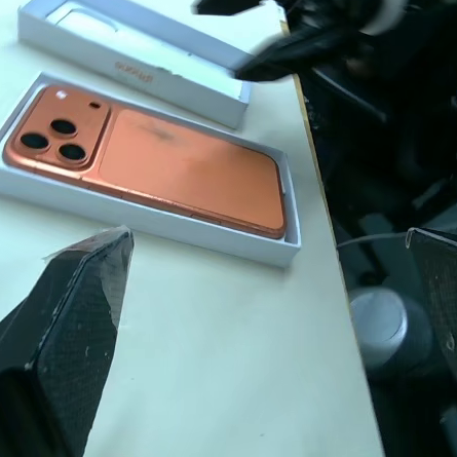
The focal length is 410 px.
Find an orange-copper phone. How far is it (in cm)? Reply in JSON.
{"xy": [80, 139], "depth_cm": 22.7}
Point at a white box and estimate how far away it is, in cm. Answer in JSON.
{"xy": [1, 179], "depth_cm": 19.5}
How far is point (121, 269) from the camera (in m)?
0.093
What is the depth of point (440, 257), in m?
0.088
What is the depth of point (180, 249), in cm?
22.0
